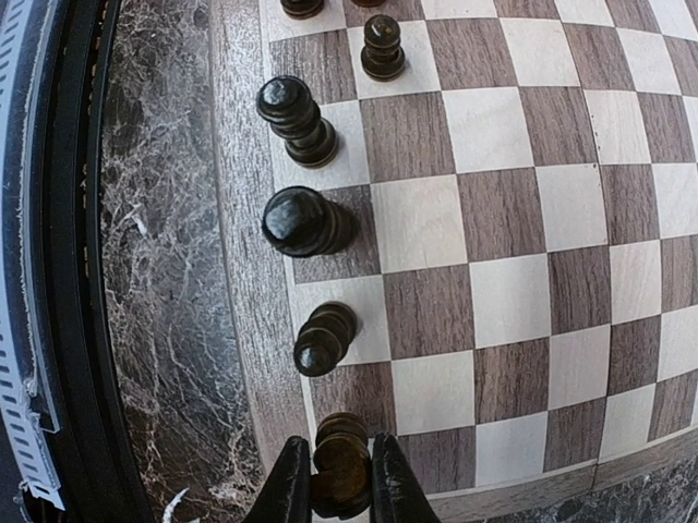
What's the depth of point <137, 186> in this frame? Report lengths in centimeters. Number only. Answer: 15.8
Determine the distance from point <533, 130> to point <137, 186>. Report lengths in centimeters. Number only. Answer: 17.1
Which is nearer to the camera, would you say: point <390, 449> or point <604, 122>? Answer: point <390, 449>
